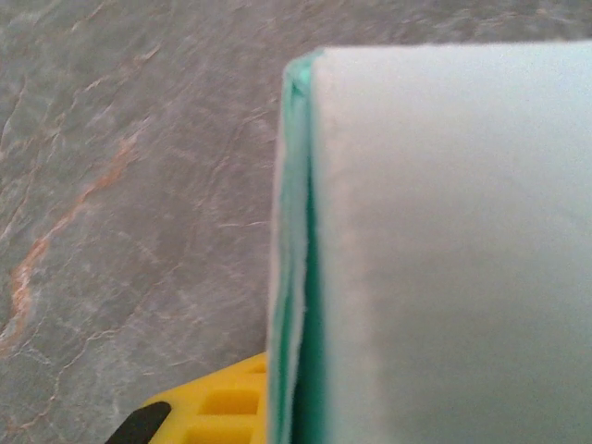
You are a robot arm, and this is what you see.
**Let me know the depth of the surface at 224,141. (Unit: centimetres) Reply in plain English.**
In this image, the depth of the surface at 224,141 is roughly 17.3 cm.

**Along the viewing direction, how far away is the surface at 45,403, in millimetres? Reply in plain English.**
The surface at 45,403 sits 140 mm from the camera.

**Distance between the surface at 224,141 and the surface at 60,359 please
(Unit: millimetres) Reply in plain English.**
The surface at 224,141 and the surface at 60,359 sit about 115 mm from each other.

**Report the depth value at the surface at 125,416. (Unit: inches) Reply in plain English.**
The range from the camera to the surface at 125,416 is 5.5 in.

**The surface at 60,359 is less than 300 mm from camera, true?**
Yes.

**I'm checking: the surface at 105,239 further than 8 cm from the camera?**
Yes.

